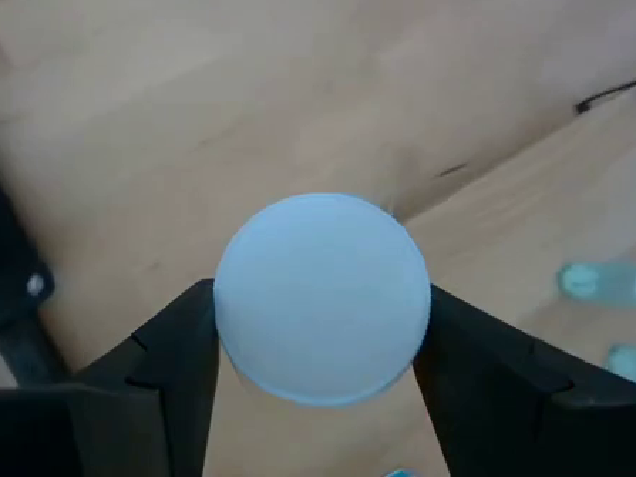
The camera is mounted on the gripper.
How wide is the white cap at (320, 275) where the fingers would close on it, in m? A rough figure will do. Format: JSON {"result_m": 0.04}
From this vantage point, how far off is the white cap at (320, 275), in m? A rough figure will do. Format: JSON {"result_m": 0.09}
